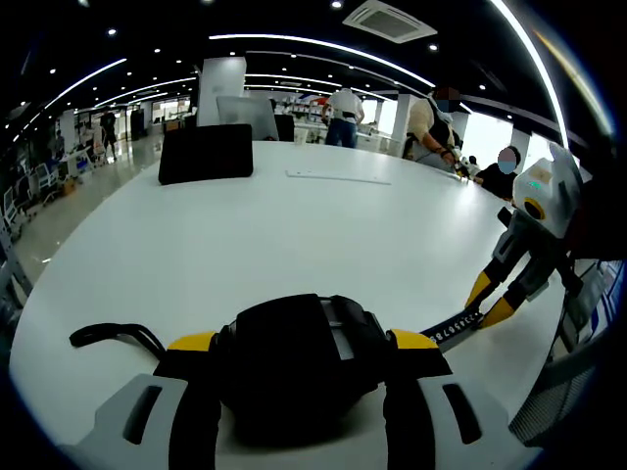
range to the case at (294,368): 6.2 centimeters.
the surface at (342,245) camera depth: 27.6 centimeters.
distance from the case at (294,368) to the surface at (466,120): 649.6 centimeters.
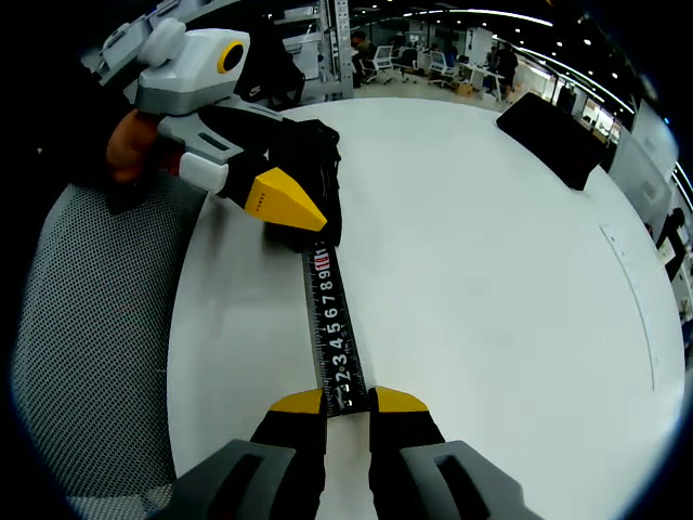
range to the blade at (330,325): 12.1 centimeters.
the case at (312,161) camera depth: 14.3 centimeters.
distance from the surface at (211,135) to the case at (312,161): 7.5 centimeters.
